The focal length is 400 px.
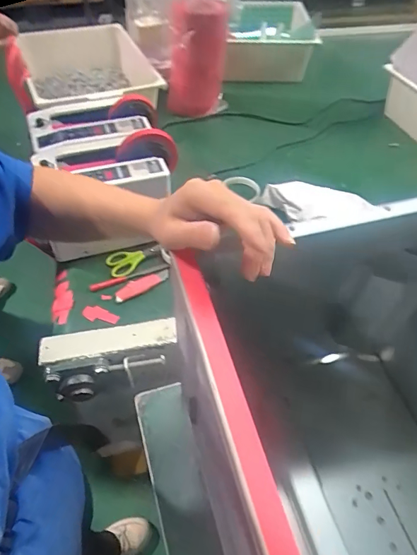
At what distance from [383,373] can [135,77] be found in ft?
3.078

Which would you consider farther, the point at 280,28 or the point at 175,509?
the point at 280,28

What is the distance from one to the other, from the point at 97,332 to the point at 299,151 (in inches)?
27.13

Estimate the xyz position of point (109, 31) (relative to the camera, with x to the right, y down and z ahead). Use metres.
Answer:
(-0.275, -0.681, 1.118)

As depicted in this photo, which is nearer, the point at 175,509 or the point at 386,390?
the point at 175,509

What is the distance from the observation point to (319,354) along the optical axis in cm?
58.4

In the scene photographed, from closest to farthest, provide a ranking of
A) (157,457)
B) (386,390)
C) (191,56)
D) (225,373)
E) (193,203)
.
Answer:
(225,373)
(193,203)
(157,457)
(386,390)
(191,56)

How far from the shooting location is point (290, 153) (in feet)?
3.295

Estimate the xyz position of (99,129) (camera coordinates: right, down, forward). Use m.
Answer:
(-0.193, -0.262, 0.716)

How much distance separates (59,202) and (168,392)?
0.310 m

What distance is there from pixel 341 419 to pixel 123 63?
103.8 cm

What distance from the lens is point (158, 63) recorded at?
3.445ft

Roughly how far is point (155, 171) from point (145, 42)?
642mm

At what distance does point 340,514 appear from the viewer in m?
0.490

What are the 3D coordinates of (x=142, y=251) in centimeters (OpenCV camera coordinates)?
(-11.6, -4.5, 70.7)

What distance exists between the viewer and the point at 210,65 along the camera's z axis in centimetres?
99.1

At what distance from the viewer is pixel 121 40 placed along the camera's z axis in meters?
1.087

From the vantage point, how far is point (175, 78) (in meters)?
1.021

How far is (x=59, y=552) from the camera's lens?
15.67 inches

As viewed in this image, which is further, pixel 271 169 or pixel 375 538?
pixel 271 169

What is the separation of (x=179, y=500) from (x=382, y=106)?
1081 mm

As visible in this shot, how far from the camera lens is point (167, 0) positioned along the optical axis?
36.21 inches

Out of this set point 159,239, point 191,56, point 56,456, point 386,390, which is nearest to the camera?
point 159,239
